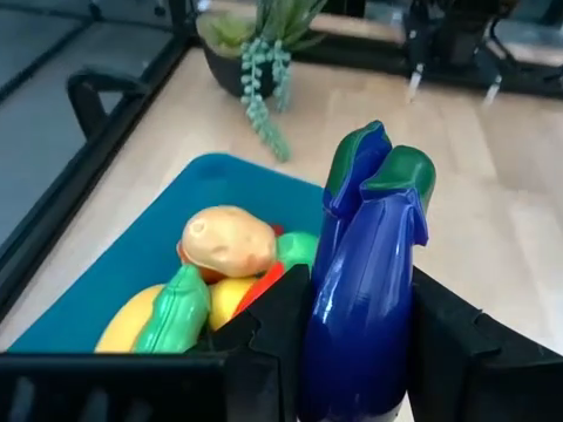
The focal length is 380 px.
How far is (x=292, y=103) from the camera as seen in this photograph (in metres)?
0.455

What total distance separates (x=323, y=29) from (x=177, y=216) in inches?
16.90

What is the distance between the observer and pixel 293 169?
1.231ft

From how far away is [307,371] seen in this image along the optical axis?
0.259 feet

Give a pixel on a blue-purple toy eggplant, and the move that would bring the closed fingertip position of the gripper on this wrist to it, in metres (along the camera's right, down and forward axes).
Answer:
(365,281), offset (-0.003, -0.006, -0.031)

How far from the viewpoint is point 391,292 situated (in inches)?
3.01

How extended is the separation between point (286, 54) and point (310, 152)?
0.360 feet

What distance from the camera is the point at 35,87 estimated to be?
189.2 cm

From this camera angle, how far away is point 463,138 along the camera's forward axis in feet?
1.400

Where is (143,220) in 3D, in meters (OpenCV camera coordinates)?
(-0.083, 0.006, 0.240)

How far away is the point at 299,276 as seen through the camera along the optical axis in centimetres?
9.4

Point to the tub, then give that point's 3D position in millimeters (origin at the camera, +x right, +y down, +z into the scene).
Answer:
(207,192), at (-54, -13, 288)

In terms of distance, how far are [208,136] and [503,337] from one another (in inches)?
14.71

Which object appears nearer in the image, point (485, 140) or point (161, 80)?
point (485, 140)

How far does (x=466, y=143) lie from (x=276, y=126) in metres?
0.218

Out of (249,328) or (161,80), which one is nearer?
(249,328)

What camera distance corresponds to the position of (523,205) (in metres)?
0.354

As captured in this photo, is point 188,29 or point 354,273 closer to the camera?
point 354,273

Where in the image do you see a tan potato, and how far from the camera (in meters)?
[225, 239], 0.224 meters

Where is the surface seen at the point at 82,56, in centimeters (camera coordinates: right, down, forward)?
(-105.6, -82.5, 212.8)
